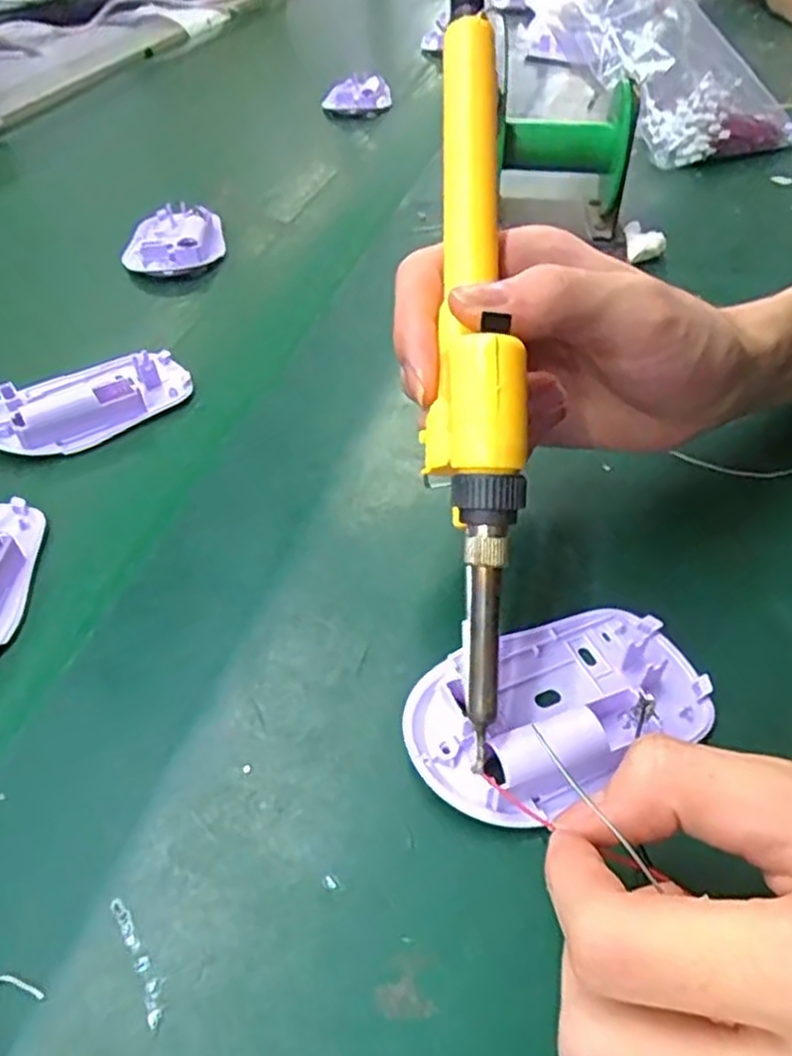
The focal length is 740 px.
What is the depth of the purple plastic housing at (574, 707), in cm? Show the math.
Endpoints: (421, 778), (673, 643)
Real size ≈ 8.9 cm
Size in pixels = sqrt((673 - 421)^2 + (778 - 643)^2) = 286 px
Distance from the camera = focal length * real size / size in pixels = 740 * 8.9 / 286 = 23.0 cm
